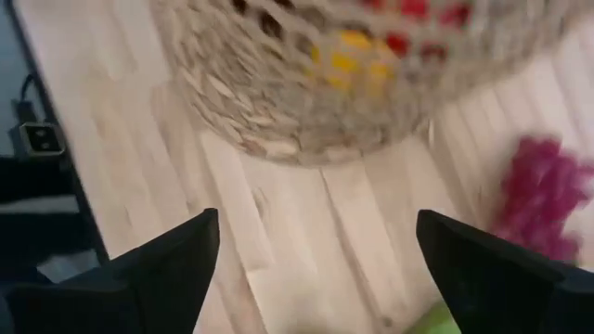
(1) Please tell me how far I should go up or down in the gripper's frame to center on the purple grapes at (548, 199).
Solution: Down: 2.7 inches.
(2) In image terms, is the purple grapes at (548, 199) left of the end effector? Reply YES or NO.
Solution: NO.
